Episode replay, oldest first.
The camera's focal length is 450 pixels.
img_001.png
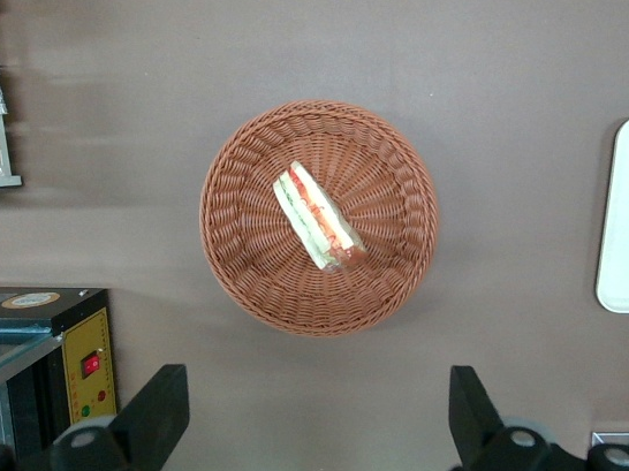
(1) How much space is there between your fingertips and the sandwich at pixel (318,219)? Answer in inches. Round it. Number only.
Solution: 13
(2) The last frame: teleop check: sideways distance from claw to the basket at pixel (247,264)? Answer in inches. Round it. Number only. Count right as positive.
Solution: -5
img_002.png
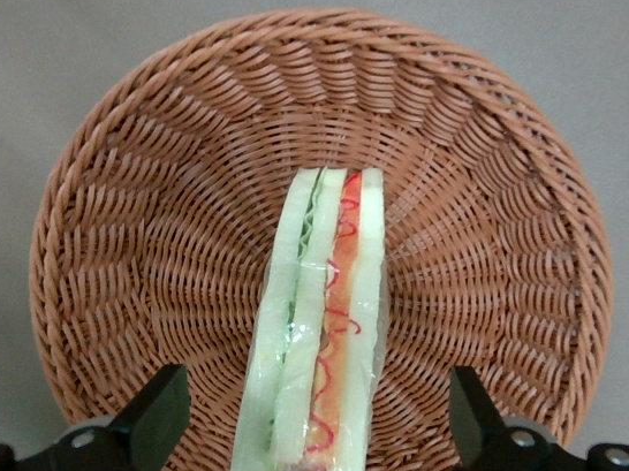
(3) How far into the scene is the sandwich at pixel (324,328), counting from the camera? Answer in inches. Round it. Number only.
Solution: 7
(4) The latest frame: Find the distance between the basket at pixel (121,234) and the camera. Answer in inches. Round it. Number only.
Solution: 10
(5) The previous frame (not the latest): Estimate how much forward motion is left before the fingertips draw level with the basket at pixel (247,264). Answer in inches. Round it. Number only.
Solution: 17
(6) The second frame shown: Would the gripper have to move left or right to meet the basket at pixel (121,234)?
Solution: left
